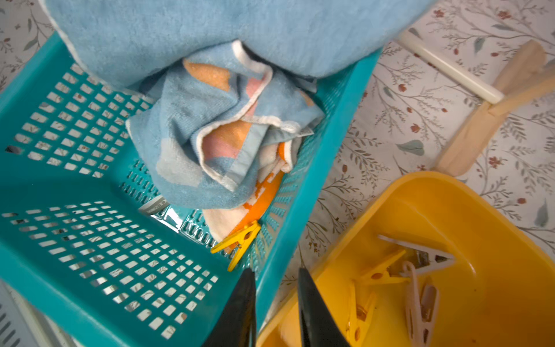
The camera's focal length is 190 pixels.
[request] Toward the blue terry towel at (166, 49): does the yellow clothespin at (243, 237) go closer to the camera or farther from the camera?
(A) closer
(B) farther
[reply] (A)
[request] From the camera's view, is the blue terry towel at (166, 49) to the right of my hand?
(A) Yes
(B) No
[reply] (B)
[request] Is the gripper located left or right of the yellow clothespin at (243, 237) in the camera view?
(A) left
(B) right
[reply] (B)
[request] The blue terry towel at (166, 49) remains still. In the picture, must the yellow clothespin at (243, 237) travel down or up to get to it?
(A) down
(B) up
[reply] (B)
